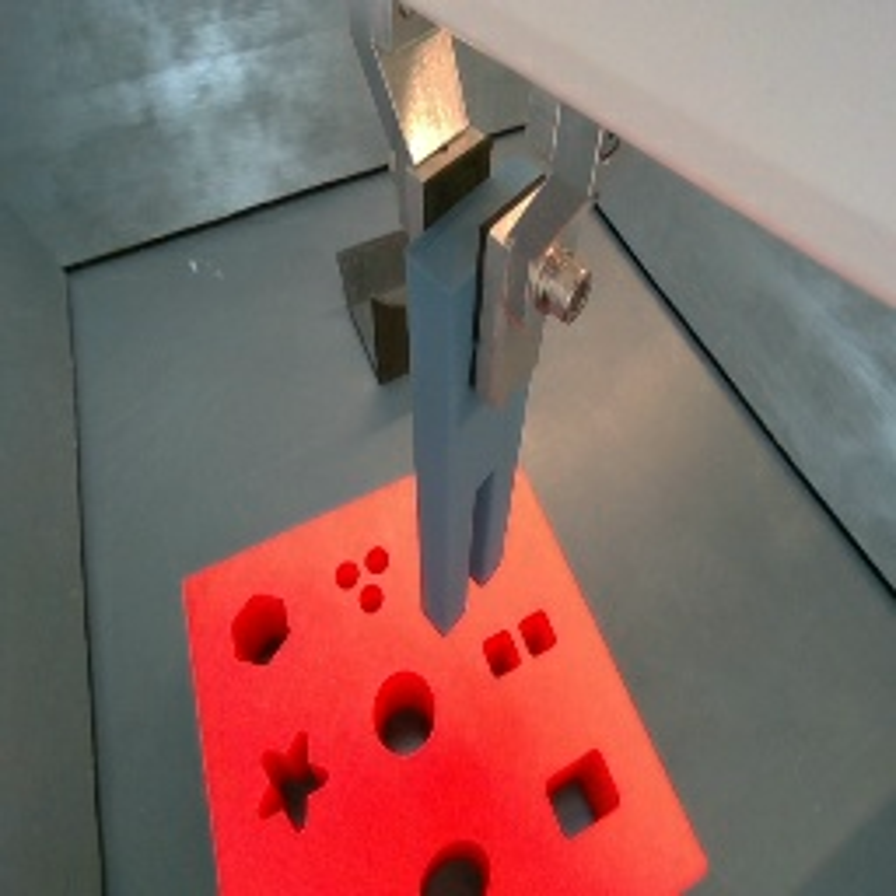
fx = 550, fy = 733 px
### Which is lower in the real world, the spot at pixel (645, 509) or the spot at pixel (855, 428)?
The spot at pixel (645, 509).

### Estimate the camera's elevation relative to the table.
359 mm.

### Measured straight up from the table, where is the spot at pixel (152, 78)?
104 mm.

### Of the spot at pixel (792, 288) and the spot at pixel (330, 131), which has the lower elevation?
The spot at pixel (330, 131).

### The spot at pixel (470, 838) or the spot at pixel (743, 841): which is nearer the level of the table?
The spot at pixel (743, 841).

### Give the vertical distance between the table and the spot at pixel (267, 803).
44 mm.

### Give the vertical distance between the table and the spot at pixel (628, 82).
325 mm.

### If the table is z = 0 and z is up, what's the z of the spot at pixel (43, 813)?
30 mm.

